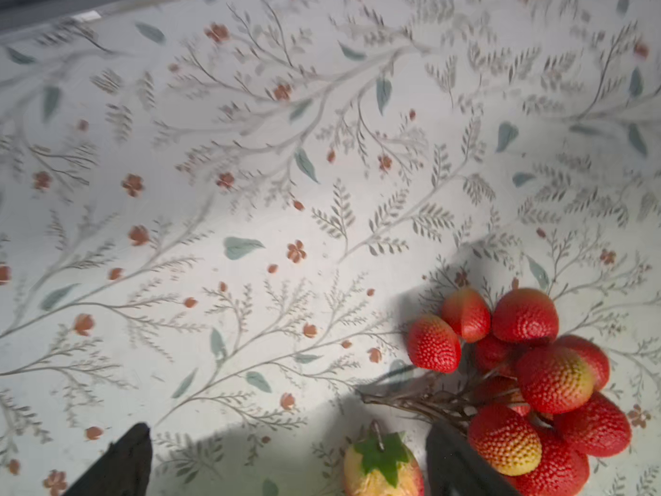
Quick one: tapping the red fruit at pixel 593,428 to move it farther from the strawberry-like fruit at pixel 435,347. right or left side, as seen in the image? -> left
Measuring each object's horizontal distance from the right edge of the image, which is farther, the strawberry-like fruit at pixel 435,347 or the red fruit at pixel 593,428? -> the strawberry-like fruit
